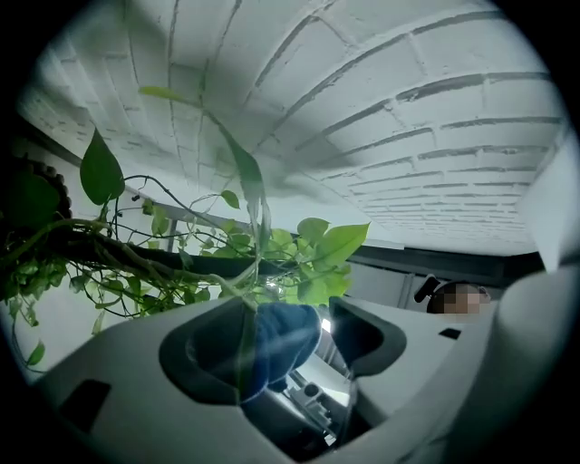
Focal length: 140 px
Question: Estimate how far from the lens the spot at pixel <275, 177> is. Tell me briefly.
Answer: About 42.0 cm from the camera.

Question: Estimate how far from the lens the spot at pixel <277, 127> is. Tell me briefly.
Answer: About 21.0 cm from the camera.

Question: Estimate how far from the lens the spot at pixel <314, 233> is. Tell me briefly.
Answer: About 51.4 cm from the camera.

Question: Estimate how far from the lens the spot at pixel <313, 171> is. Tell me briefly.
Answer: About 34.7 cm from the camera.

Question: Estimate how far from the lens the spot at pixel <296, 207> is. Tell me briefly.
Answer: About 72.9 cm from the camera.

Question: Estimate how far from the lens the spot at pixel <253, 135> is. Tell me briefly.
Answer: About 24.0 cm from the camera.

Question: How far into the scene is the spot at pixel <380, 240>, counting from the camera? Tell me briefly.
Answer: Depth: 147.6 cm.

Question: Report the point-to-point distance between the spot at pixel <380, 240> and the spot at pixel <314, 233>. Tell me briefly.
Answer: About 139.2 cm.

